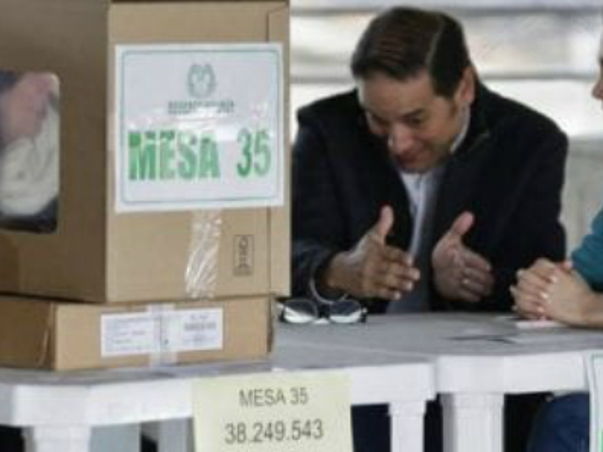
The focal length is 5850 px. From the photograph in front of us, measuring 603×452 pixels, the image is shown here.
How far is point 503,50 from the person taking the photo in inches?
605

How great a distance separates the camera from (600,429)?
7.92 metres

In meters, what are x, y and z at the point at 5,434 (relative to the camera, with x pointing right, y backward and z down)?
(-0.46, -9.17, 0.33)

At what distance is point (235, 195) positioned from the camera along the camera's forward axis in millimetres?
7509

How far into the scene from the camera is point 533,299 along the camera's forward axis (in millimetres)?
8685

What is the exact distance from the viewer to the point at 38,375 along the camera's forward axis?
727 cm

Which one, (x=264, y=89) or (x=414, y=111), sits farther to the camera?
(x=414, y=111)

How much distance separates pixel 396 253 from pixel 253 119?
203cm

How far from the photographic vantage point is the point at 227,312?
757 cm

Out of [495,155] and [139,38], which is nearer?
[139,38]

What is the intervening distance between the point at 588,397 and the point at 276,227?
0.89m

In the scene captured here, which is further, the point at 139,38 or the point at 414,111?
the point at 414,111

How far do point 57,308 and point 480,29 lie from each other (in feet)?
26.4

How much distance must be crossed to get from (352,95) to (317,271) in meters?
0.70

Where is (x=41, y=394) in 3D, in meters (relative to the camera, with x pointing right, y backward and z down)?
(-0.31, -7.07, 0.20)

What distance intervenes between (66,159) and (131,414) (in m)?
0.39

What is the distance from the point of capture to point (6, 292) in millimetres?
7547

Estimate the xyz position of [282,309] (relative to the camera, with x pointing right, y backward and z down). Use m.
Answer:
(-0.03, -8.86, 0.13)

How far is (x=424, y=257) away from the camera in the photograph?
33.4 ft

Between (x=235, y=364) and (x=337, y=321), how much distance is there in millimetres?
1315

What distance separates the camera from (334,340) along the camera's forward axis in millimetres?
8297
